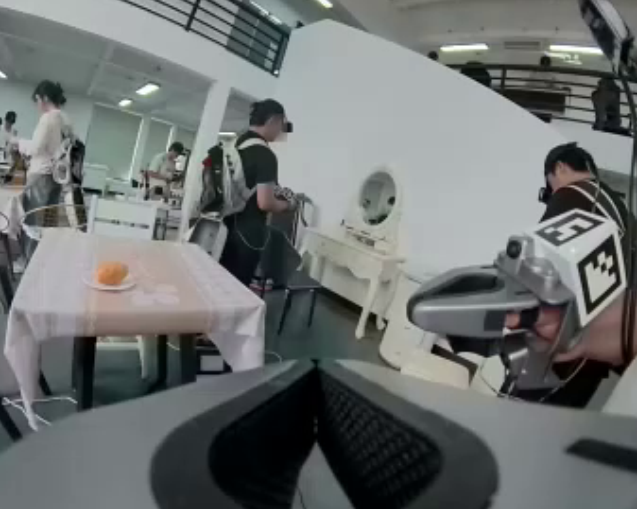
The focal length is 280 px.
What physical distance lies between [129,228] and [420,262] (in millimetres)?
2398

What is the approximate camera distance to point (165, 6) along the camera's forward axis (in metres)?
2.55

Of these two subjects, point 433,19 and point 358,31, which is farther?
point 433,19

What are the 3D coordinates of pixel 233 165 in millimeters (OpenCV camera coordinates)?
(-476, -490, 1498)

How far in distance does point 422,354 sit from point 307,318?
1.34 meters

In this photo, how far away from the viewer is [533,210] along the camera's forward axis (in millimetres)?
2017

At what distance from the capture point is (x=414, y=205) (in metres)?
2.71

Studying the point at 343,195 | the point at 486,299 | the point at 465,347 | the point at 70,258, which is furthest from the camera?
the point at 343,195

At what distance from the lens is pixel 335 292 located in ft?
10.80

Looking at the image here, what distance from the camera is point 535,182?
1994 millimetres

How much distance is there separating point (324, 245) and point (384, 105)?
1.72 m

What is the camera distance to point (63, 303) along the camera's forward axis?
1.812ft

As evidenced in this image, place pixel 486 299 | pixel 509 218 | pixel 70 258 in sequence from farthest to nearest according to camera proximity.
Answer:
pixel 509 218 → pixel 70 258 → pixel 486 299

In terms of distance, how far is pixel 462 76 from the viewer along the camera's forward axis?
7.564 feet

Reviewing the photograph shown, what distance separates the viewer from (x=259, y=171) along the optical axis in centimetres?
156.5

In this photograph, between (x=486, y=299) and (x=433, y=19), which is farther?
(x=433, y=19)

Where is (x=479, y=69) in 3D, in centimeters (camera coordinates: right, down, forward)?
(259.9, -290.7, 363.0)

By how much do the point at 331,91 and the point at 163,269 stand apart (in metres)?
3.34

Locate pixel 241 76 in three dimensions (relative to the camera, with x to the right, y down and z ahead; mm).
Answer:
(-1168, -2635, 3679)

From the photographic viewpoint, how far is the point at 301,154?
370.6 centimetres

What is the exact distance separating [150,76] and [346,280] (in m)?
4.71

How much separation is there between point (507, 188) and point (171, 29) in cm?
427.3

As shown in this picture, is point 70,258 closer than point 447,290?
No
